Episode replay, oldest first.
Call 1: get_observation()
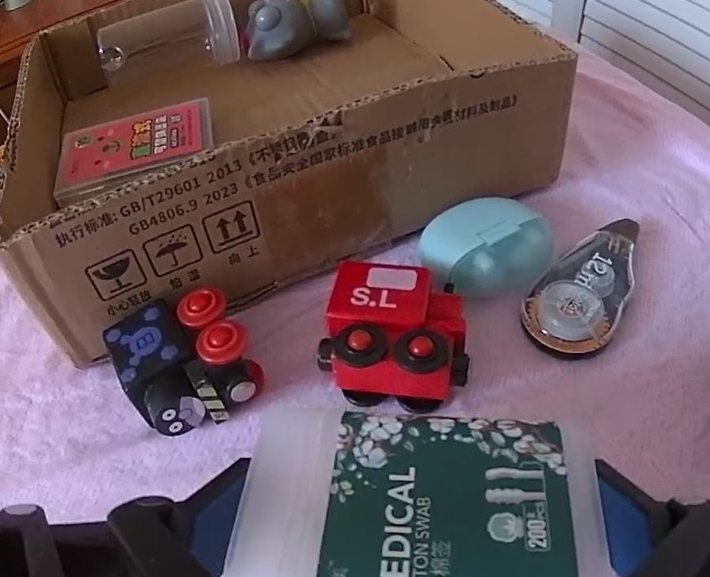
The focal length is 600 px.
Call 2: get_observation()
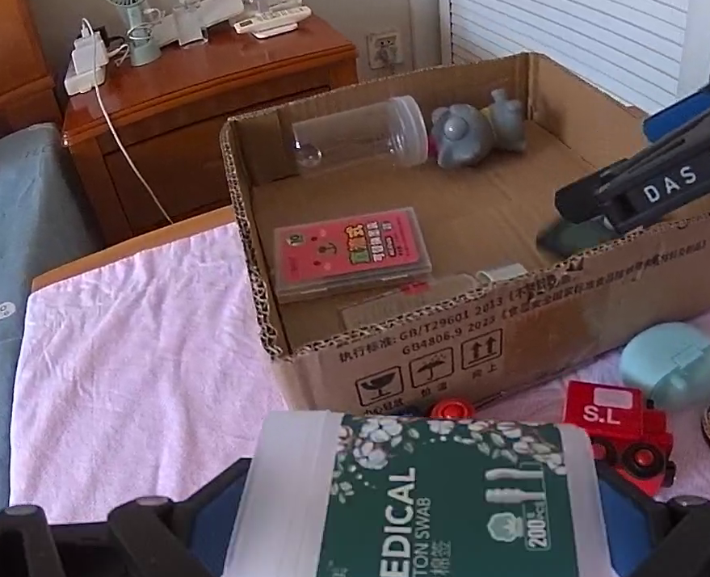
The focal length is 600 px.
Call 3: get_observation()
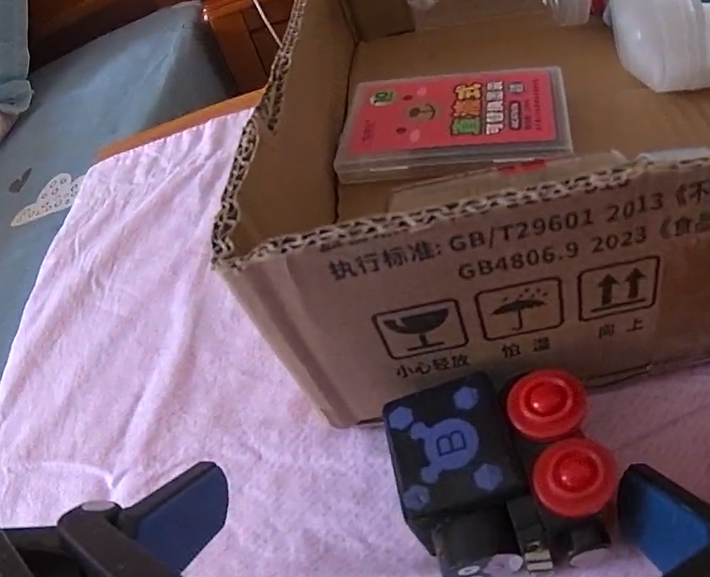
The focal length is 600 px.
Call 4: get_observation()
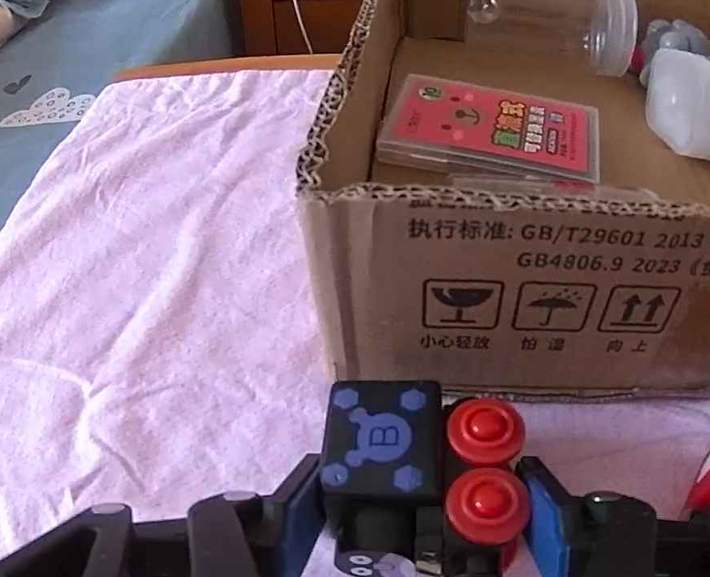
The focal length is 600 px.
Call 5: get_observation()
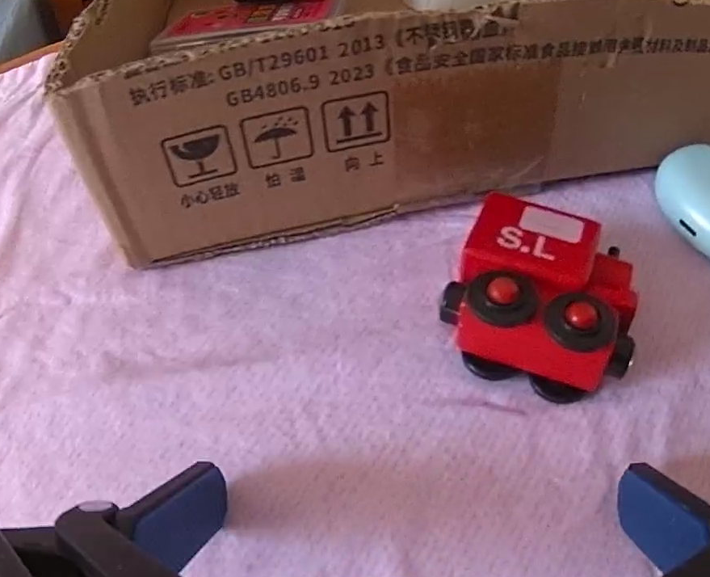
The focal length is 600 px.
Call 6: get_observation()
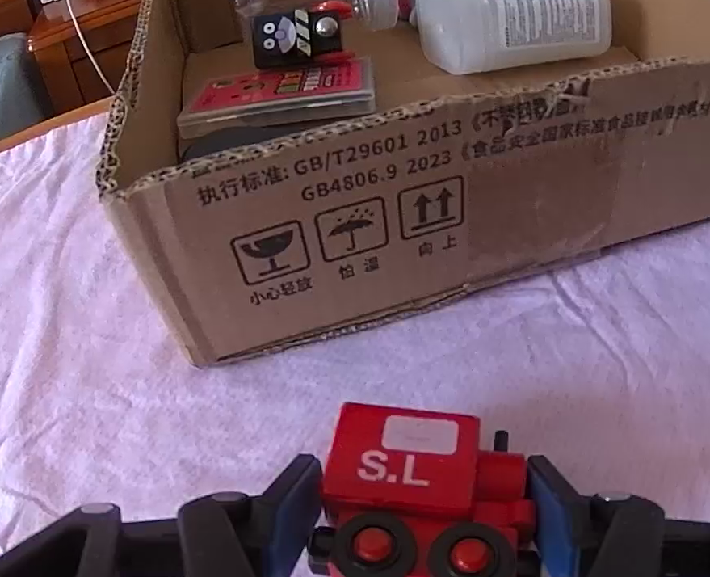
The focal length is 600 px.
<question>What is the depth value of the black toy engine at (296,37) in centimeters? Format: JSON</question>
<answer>{"answer_cm": 26.6}</answer>
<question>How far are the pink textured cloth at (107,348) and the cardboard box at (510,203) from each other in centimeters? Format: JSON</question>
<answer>{"answer_cm": 15.2}</answer>
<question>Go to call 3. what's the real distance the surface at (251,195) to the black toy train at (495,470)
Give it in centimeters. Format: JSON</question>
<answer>{"answer_cm": 8.9}</answer>
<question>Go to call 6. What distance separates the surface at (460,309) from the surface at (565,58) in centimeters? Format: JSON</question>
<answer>{"answer_cm": 15.4}</answer>
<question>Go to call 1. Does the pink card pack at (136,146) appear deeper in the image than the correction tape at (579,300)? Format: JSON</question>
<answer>{"answer": true}</answer>
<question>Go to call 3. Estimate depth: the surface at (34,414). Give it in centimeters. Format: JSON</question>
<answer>{"answer_cm": 23.1}</answer>
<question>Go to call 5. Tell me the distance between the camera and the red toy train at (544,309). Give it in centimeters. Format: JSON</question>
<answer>{"answer_cm": 14.9}</answer>
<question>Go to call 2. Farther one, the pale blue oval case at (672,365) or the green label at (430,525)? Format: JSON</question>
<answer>{"answer": "pale blue oval case"}</answer>
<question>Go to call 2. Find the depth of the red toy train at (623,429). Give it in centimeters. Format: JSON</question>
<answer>{"answer_cm": 23.5}</answer>
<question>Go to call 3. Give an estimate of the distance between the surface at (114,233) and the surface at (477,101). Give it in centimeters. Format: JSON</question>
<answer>{"answer_cm": 19.5}</answer>
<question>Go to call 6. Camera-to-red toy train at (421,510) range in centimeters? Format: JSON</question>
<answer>{"answer_cm": 12.2}</answer>
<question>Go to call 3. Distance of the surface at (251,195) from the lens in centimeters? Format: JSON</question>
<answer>{"answer_cm": 14.9}</answer>
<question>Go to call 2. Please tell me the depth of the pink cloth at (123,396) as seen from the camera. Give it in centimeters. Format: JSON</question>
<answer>{"answer_cm": 32.9}</answer>
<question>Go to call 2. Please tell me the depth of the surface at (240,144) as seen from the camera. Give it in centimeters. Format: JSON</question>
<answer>{"answer_cm": 42.5}</answer>
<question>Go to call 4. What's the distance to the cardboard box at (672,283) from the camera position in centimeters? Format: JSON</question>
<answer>{"answer_cm": 13.8}</answer>
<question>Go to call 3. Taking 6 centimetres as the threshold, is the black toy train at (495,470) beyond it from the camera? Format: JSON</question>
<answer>{"answer": true}</answer>
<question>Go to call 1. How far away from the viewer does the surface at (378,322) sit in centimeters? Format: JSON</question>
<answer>{"answer_cm": 21.2}</answer>
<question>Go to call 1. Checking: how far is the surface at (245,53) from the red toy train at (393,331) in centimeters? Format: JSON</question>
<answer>{"answer_cm": 27.8}</answer>
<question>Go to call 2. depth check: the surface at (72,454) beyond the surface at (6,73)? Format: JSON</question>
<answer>{"answer": false}</answer>
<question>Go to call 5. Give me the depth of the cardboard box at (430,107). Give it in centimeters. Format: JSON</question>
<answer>{"answer_cm": 17.7}</answer>
